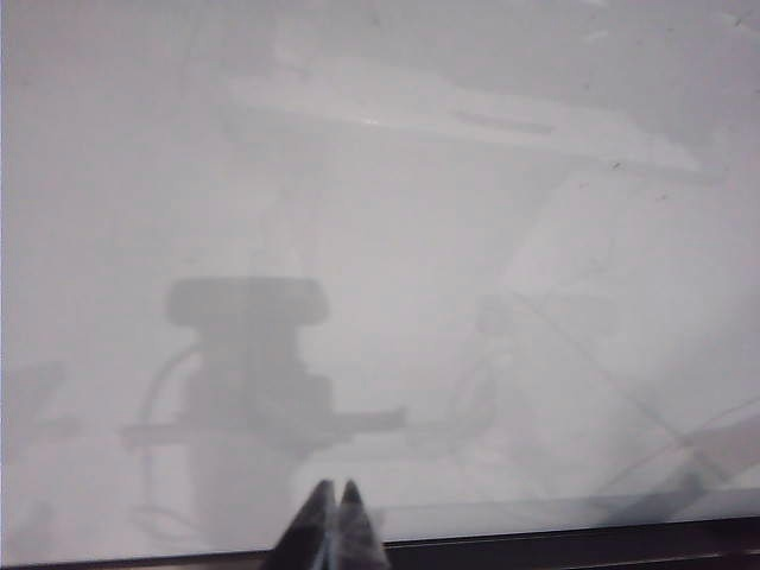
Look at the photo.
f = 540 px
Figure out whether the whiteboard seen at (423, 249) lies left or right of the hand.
right
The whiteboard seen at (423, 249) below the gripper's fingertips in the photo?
no
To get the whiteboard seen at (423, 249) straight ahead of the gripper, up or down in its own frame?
down
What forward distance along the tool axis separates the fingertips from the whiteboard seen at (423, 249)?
149 millimeters
